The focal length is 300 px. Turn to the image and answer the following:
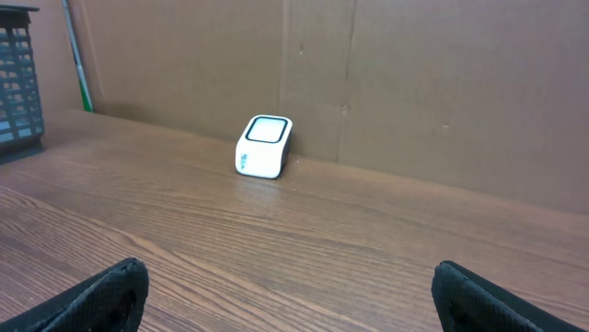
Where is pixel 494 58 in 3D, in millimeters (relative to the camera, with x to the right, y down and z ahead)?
(327, -171, 477)

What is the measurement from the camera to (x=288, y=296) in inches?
12.58

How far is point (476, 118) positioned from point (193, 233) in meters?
0.501

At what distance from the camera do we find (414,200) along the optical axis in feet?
1.698

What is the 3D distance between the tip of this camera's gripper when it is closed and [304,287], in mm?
259

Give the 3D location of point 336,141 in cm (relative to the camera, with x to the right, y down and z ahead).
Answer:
(9.6, -5.0, 64.3)

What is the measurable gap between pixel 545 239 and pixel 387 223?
0.226 m

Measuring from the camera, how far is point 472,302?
0.245ft

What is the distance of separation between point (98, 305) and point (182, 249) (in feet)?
1.078

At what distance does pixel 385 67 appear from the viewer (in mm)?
550

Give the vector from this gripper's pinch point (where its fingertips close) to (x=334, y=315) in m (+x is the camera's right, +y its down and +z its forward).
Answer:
(0.043, 0.118, 0.206)

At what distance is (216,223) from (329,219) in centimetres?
16.8

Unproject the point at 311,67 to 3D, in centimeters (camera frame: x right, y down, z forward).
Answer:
(4.0, -19.7, 60.8)

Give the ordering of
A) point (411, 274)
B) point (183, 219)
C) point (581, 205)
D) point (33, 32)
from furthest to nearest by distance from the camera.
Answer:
point (33, 32)
point (581, 205)
point (183, 219)
point (411, 274)

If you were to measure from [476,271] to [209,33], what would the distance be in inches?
26.67

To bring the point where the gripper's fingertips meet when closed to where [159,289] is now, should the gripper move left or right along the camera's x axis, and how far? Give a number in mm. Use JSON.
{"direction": "left", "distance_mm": 142}

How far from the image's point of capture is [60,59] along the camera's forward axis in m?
0.884

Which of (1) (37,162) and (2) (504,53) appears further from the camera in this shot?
(1) (37,162)

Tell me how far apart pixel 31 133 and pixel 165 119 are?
11.93 inches

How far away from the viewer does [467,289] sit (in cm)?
7.7

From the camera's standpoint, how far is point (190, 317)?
0.291m

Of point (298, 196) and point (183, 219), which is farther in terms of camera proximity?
point (298, 196)

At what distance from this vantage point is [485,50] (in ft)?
1.566

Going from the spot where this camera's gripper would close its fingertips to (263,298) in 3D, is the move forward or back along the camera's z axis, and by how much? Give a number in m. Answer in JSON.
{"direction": "forward", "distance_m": 0.221}

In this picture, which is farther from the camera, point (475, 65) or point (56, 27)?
point (56, 27)

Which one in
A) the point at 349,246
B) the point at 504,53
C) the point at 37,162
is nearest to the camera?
the point at 349,246

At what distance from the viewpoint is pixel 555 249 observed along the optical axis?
0.412 meters
